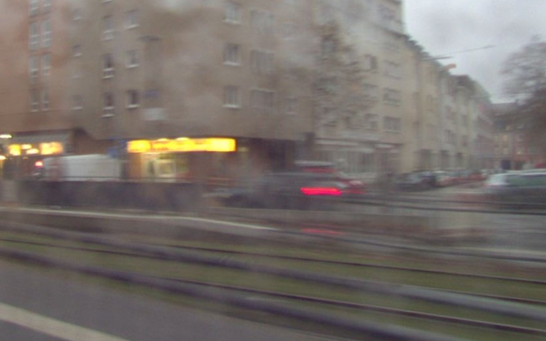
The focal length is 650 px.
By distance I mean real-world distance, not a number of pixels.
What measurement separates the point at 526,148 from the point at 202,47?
67.3 feet

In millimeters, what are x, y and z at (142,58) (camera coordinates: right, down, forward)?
(-8877, -7414, 43427)

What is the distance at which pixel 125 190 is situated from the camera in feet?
57.8

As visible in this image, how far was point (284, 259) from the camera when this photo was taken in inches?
443

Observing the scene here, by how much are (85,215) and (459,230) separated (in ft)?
28.2

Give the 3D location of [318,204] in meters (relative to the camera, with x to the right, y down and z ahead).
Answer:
(0.94, 0.71, 14.67)

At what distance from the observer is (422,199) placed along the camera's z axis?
1141 centimetres

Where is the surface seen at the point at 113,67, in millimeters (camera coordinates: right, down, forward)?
(-12058, -7641, 47987)

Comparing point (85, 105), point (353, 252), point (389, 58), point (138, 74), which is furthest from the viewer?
point (389, 58)

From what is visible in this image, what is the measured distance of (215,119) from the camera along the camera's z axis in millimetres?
41053

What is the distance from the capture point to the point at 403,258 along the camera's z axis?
11.4 m

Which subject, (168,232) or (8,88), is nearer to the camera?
(168,232)

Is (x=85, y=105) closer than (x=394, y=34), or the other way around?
(x=85, y=105)

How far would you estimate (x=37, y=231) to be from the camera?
15881 mm

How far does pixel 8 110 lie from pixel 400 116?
40046 millimetres

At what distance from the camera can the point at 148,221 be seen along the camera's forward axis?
567 inches

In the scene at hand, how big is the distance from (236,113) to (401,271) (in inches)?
1319

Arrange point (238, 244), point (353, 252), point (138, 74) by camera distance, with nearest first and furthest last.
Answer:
point (353, 252) → point (238, 244) → point (138, 74)

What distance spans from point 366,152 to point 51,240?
52960 millimetres

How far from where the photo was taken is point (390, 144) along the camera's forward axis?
226 feet

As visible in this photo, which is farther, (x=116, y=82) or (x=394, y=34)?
(x=394, y=34)

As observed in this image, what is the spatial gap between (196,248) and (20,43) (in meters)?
44.9

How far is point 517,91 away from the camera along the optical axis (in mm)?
55245
